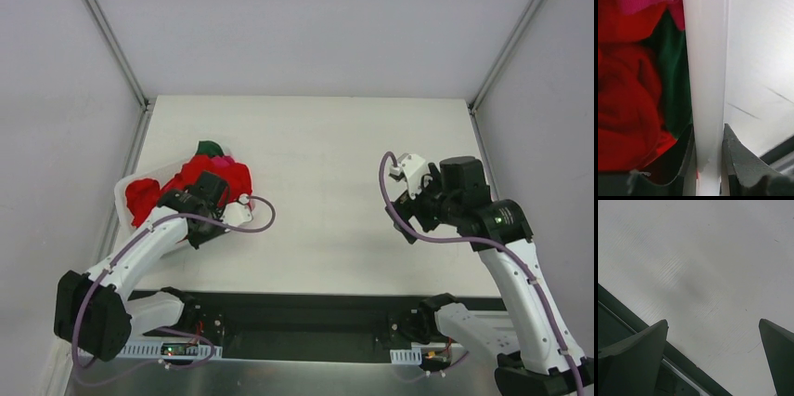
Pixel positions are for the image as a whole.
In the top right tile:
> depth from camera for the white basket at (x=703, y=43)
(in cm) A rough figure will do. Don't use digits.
nine centimetres
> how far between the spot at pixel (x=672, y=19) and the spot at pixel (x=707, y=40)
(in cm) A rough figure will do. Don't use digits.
nine centimetres
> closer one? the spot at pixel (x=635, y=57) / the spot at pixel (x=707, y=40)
the spot at pixel (x=707, y=40)
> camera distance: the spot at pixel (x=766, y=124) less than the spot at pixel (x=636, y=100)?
nope
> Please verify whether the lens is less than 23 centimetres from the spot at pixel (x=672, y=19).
yep
